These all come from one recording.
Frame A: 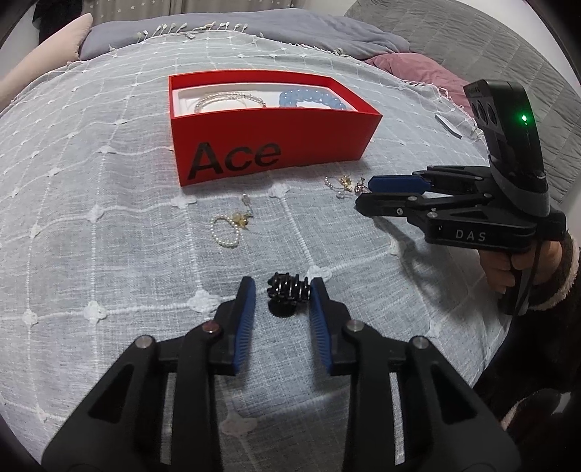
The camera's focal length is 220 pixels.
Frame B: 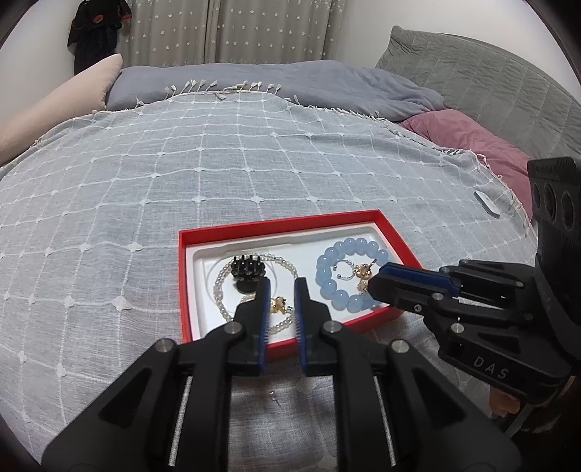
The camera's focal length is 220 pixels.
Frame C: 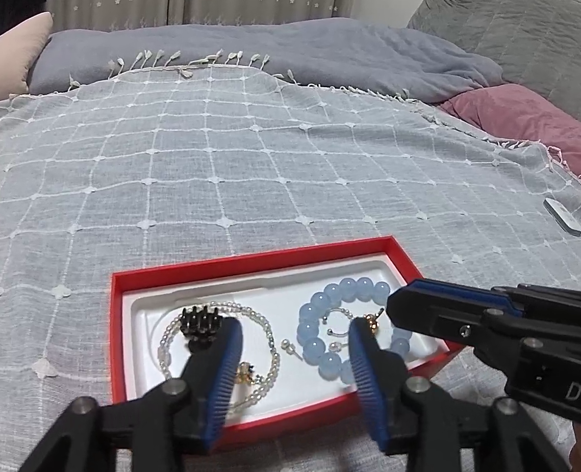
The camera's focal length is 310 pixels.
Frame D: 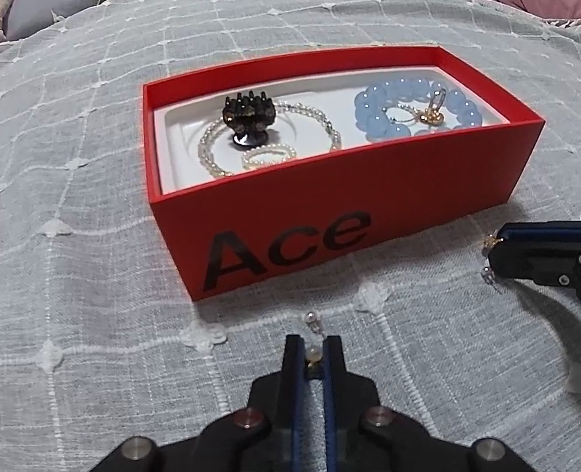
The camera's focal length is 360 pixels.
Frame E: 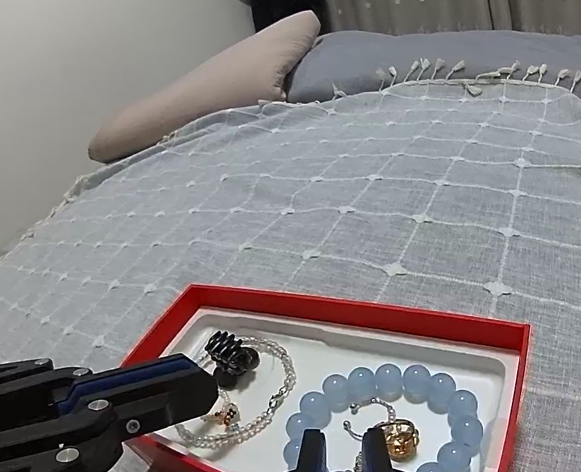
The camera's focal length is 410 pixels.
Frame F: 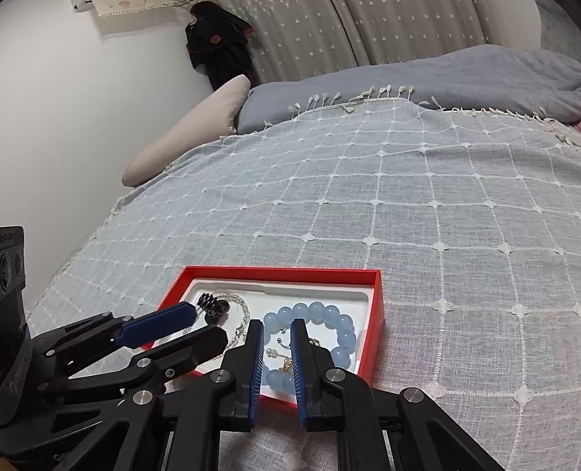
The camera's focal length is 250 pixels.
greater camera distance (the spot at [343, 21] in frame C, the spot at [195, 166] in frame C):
the spot at [343, 21] in frame C
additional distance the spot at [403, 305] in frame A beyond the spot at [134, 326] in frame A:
36 mm
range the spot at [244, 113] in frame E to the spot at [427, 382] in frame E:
780 mm
